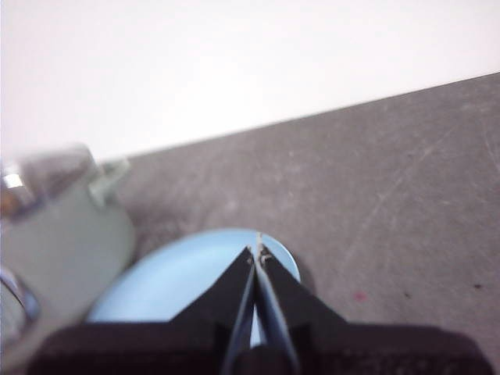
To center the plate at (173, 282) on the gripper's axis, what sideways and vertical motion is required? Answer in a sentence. To line the gripper up with the plate at (173, 282) in its own frame, it should move 8.8cm to the left and 16.0cm down.
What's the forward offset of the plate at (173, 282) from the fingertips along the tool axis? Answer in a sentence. The approach depth from the fingertips to the plate at (173, 282) is about 19.9cm.
